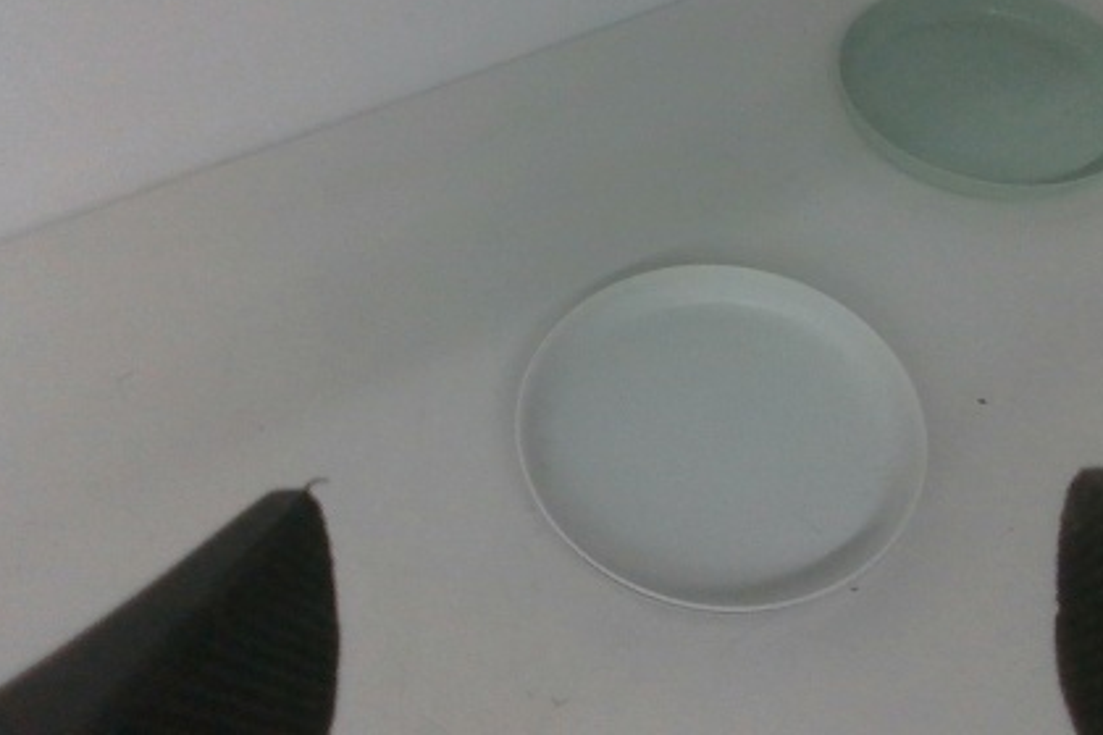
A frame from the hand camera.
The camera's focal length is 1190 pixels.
Please work out how wide the pale bowl at pixel 715,434 is. I need it in centimetres.
18.9
Measure the pale bowl at pixel 715,434 to the green bowl at pixel 996,85, straight line. I need it in centimetres.
30.7
Tell me which of the pale bowl at pixel 715,434 and the green bowl at pixel 996,85 is more distant from the lens.
green bowl
